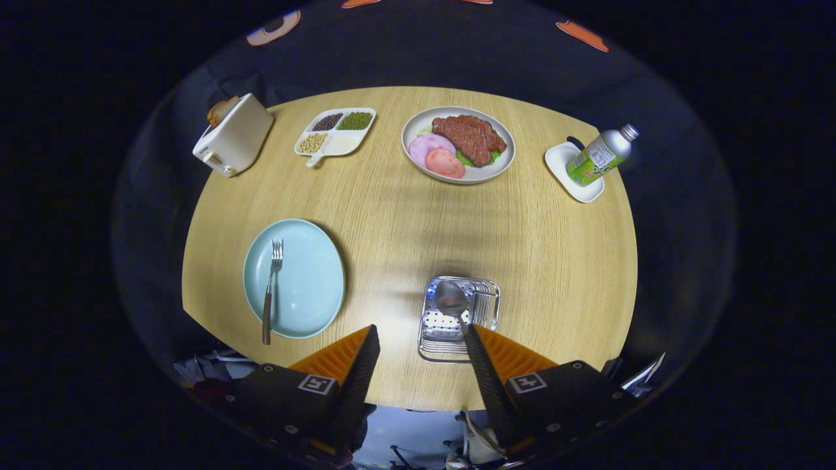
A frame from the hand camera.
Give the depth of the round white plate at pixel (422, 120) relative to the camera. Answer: 13.7 inches
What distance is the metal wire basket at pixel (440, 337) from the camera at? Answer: 10.2 inches
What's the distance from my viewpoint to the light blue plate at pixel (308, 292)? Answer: 11.2 inches
